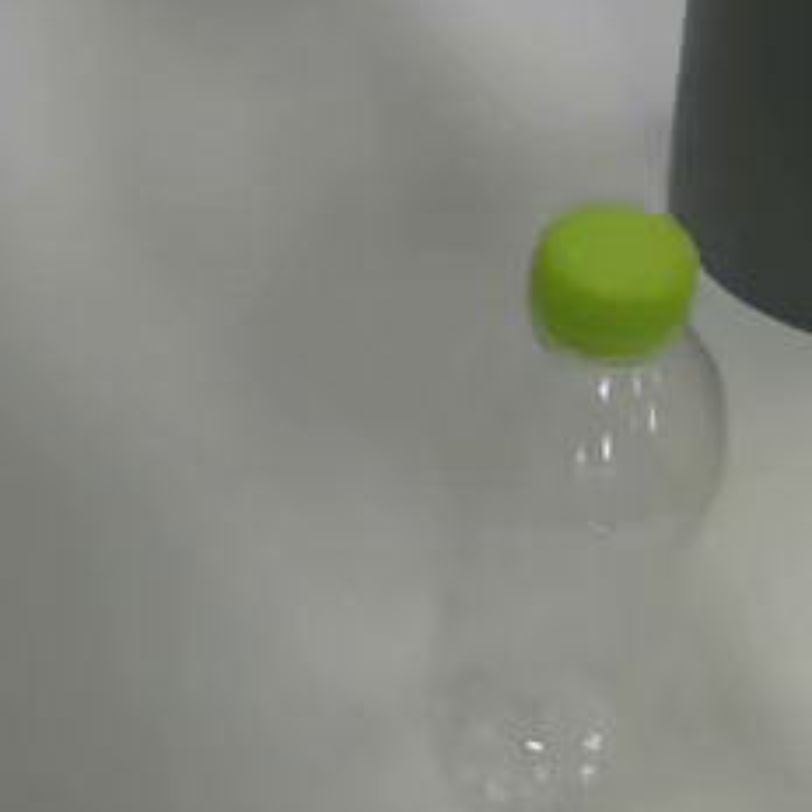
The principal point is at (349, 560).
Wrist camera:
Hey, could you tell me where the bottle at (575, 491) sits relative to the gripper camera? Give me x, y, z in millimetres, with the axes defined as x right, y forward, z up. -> (46, 279, 14)
